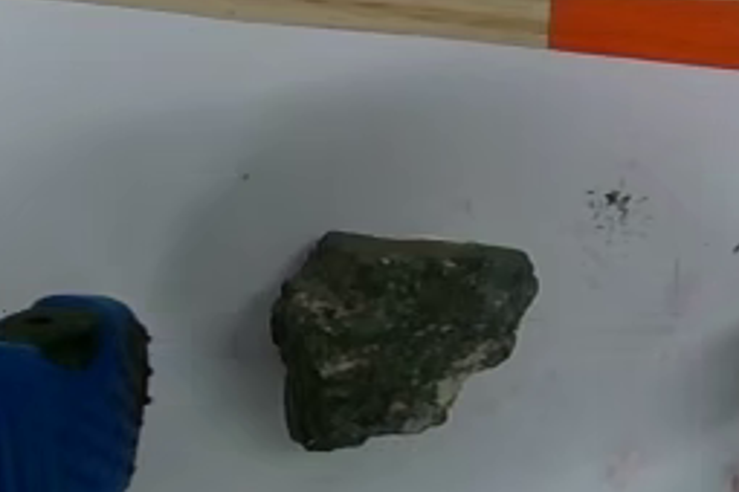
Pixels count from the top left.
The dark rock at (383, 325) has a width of one inch.
